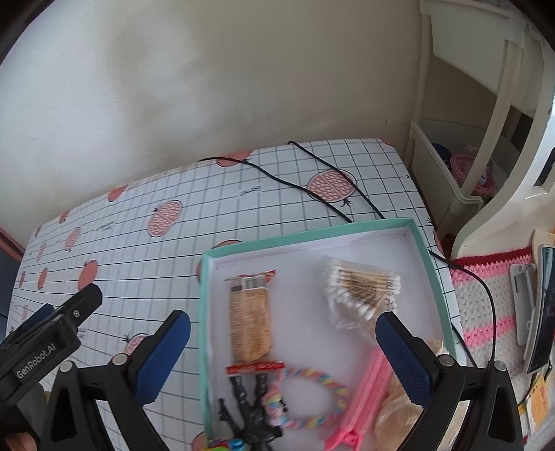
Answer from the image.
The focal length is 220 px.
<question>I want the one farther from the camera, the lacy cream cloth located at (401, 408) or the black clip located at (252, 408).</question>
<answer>The black clip.</answer>
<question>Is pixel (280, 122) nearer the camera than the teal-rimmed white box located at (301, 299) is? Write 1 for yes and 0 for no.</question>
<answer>0</answer>
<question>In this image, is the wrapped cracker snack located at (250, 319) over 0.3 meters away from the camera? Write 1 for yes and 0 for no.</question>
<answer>0</answer>
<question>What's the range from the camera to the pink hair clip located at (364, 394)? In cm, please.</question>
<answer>~13.3 centimeters.</answer>
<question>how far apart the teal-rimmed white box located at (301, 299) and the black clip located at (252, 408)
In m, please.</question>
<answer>~0.118 meters.</answer>
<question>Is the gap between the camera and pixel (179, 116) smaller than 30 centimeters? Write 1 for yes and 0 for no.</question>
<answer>0</answer>
